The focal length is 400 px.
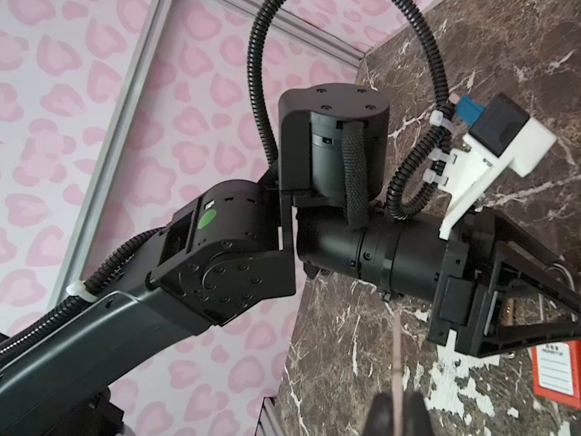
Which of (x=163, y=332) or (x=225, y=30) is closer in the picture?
(x=163, y=332)

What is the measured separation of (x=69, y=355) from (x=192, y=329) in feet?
0.253

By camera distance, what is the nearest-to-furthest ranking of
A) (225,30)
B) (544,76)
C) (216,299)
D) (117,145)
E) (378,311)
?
(216,299)
(544,76)
(378,311)
(117,145)
(225,30)

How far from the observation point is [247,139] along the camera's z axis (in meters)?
0.877

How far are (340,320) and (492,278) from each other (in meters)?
0.450

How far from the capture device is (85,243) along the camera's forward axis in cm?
79.1

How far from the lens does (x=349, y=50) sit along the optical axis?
0.882m

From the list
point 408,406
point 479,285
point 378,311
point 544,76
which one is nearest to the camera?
point 408,406

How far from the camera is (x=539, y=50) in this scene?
0.338 metres

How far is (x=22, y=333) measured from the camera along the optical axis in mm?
338

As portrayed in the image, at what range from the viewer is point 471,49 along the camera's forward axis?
454mm

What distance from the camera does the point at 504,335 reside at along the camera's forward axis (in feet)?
0.737

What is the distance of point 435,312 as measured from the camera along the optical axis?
0.750ft

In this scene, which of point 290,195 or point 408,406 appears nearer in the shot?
point 408,406

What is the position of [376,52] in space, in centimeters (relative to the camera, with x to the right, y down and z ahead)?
(17.5, -31.9, 77.7)

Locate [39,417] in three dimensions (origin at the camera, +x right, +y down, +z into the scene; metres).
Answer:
(-0.162, 0.125, 0.332)

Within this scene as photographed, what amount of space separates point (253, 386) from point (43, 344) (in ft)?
2.106

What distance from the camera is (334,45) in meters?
0.875

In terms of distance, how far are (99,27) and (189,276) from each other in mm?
703

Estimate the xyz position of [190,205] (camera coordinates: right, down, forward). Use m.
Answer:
(-0.068, -0.010, 0.317)

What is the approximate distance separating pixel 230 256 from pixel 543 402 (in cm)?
24.6

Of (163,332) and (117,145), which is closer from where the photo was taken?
(163,332)

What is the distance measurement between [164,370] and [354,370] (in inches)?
17.33
